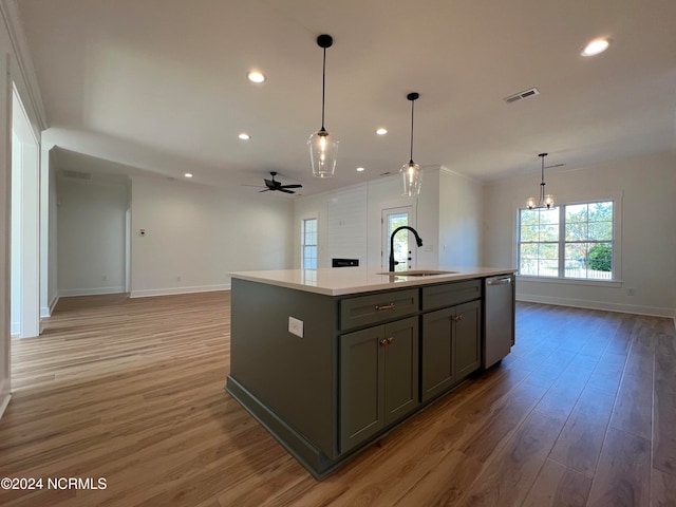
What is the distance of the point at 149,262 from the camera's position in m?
6.74

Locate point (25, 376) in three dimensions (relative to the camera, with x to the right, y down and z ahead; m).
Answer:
(-2.66, 1.05, 2.49)

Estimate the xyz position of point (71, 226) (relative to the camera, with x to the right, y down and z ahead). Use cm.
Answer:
(-614, -62, 674)

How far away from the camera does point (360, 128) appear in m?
3.81

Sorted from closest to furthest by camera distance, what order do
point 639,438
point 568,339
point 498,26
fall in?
point 639,438 < point 498,26 < point 568,339

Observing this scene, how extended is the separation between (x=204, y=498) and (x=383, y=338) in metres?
1.10

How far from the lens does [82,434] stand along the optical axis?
1741mm

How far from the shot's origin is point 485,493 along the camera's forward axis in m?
1.34

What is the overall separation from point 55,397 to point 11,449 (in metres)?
0.62

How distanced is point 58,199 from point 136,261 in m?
2.22

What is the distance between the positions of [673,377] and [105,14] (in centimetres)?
525

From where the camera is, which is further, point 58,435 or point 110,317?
point 110,317

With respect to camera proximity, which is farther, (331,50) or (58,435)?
(331,50)

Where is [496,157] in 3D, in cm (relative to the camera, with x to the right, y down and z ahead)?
(272, -164, 501)

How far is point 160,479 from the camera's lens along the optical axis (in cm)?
141

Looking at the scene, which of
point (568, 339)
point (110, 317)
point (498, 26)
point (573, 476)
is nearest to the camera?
point (573, 476)

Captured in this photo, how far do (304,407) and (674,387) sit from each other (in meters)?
2.98

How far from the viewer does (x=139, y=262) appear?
660 centimetres

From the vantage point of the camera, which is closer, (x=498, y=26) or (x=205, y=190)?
(x=498, y=26)

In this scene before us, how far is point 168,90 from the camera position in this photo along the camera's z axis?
2.93 metres

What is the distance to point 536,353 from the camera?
314cm

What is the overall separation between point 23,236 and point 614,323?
8.05m

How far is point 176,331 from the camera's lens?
155 inches
